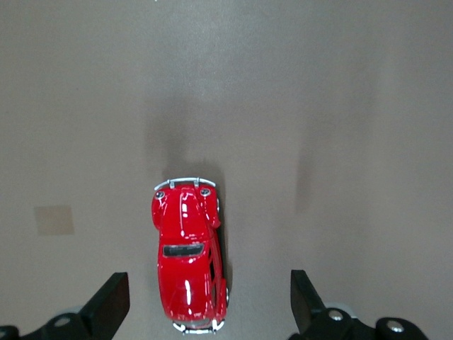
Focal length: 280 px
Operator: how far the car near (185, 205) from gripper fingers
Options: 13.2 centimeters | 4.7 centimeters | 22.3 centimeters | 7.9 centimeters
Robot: 4.7 centimeters
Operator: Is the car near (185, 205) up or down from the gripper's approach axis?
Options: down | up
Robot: up
